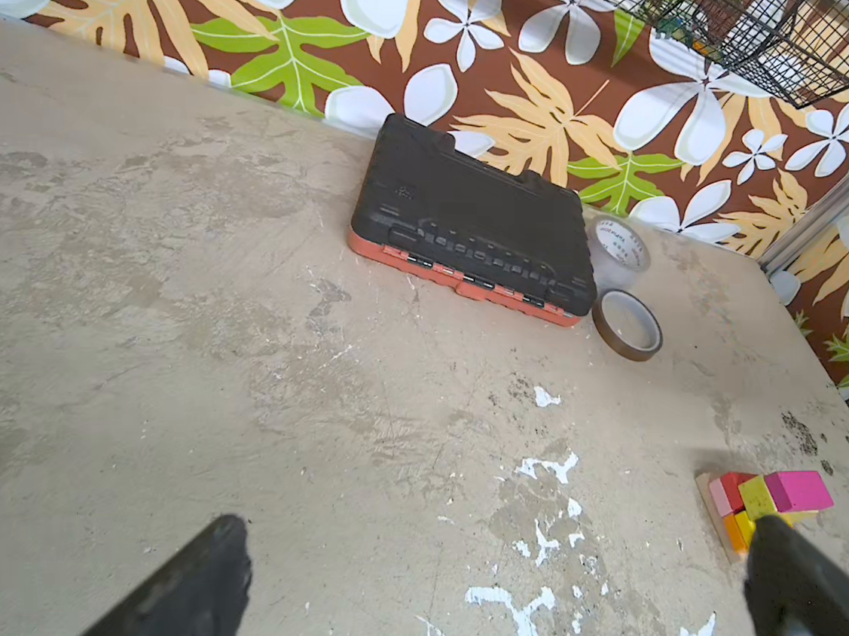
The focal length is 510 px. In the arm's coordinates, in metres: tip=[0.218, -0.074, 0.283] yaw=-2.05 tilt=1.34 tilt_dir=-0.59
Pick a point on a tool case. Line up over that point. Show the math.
Tool case: at (483, 229)
Where the gripper would land: below the picture
Gap right in the picture ≈ 0.091 m
Gap up in the picture ≈ 0.374 m
Picture right, in the arm's axes = (cos(yaw), sin(yaw)) = (cos(-2.05), sin(-2.05)) = (-0.461, -0.887)
Picture up, in the arm's axes = (-sin(yaw), cos(yaw)) = (0.887, -0.461)
Move = gap right × picture right + gap up × picture up = 0.091 × (-0.461, -0.887) + 0.374 × (0.887, -0.461) = (0.290, -0.253) m
New position = tip + move = (0.218, -0.074) + (0.290, -0.253) = (0.508, -0.327) m
Length of the move = √(0.290² + (-0.253)²) = 0.385 m
Lined up to begin with (within 0.02 m)? 0.385 ≥ 0.02, so no
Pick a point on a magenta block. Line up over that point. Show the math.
Magenta block: at (799, 493)
Where the gripper would land: below the picture
Gap right in the picture ≈ 0.378 m
Gap up in the picture ≈ 0.162 m
Picture right, in the arm's axes = (cos(yaw), sin(yaw)) = (cos(-2.05), sin(-2.05)) = (-0.461, -0.887)
Picture up, in the arm's axes = (-sin(yaw), cos(yaw)) = (0.887, -0.461)
Move = gap right × picture right + gap up × picture up = 0.378 × (-0.461, -0.887) + 0.162 × (0.887, -0.461) = (-0.031, -0.410) m
New position = tip + move = (0.218, -0.074) + (-0.031, -0.410) = (0.187, -0.484) m
Length of the move = √((-0.031)² + (-0.410)²) = 0.411 m
Lined up to begin with (within 0.02 m)? 0.411 ≥ 0.02, so no
